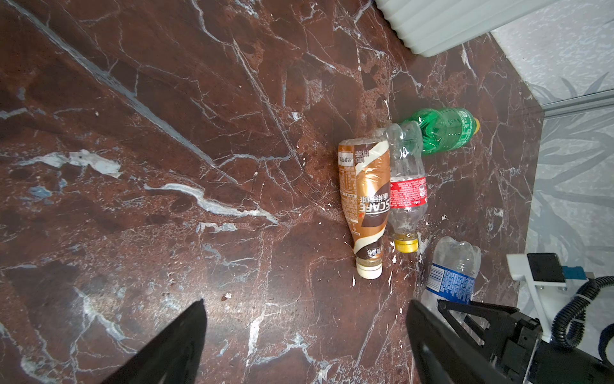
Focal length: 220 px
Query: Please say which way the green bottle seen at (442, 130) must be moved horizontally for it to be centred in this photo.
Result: Left
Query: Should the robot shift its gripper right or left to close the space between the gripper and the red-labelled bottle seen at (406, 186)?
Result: Right
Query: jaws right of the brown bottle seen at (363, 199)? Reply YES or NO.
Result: NO
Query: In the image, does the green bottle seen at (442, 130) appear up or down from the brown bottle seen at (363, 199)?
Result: Up
